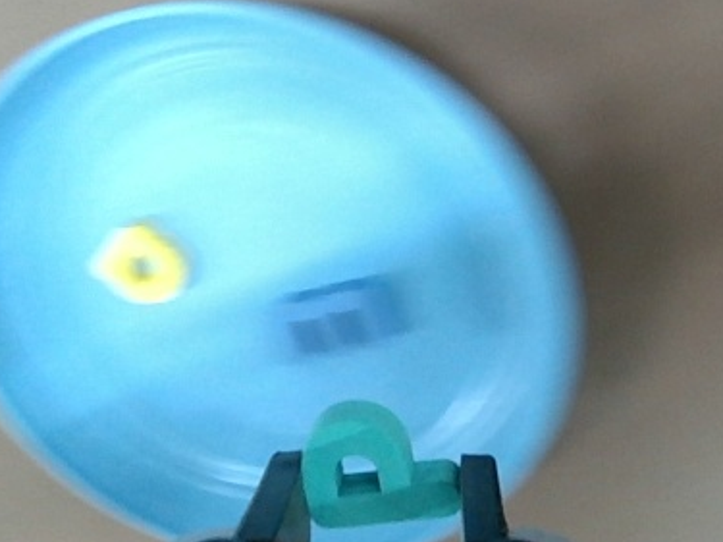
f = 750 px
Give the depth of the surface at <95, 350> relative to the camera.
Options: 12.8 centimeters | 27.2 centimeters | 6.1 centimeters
27.2 centimeters
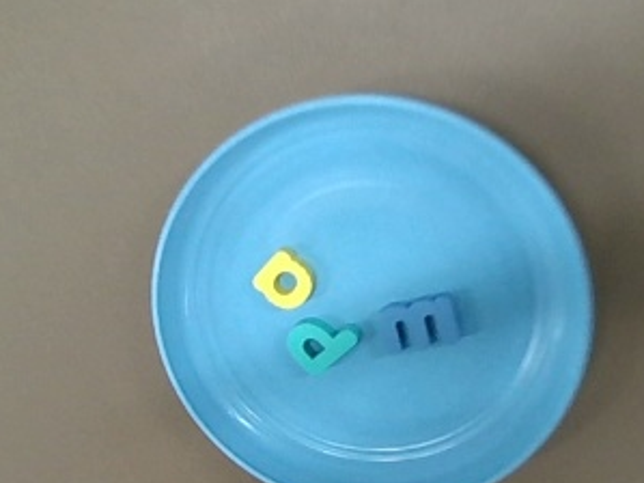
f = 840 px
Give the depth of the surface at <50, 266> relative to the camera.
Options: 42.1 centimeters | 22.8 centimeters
42.1 centimeters
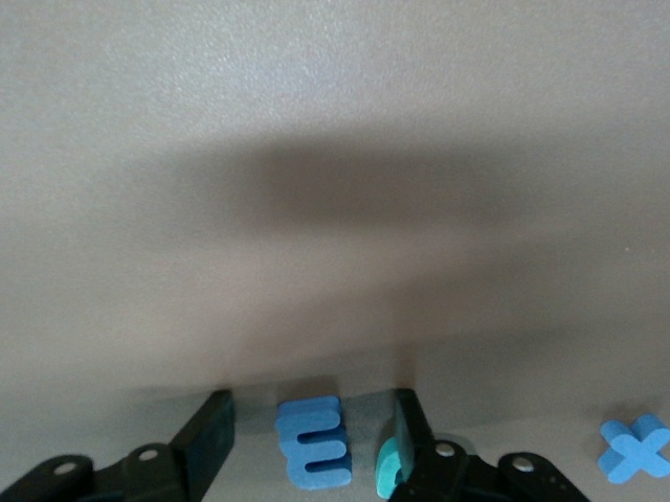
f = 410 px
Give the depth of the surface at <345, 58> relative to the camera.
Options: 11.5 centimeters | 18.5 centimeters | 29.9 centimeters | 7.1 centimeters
11.5 centimeters
